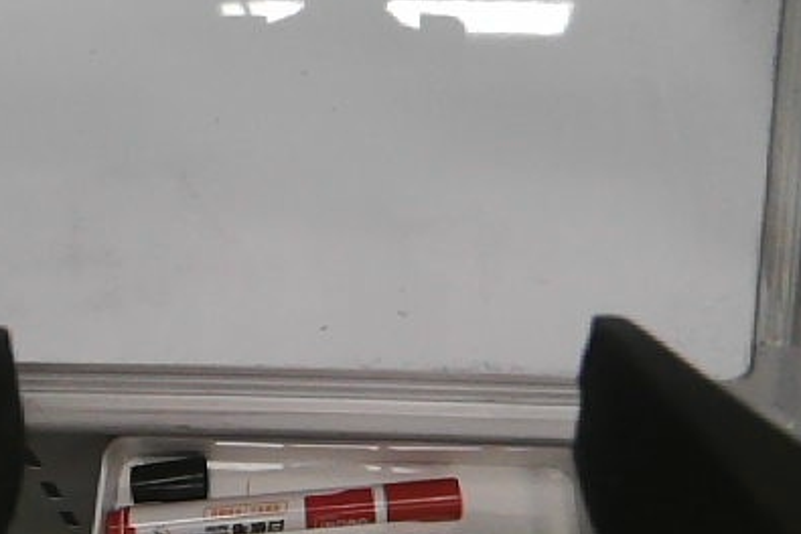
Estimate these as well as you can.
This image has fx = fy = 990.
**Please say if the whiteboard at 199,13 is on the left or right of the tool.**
left

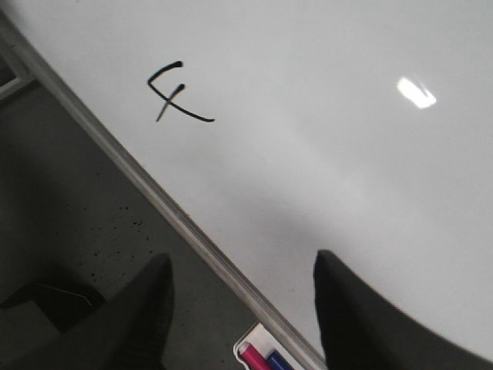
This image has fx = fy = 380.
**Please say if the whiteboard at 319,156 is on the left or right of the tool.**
right

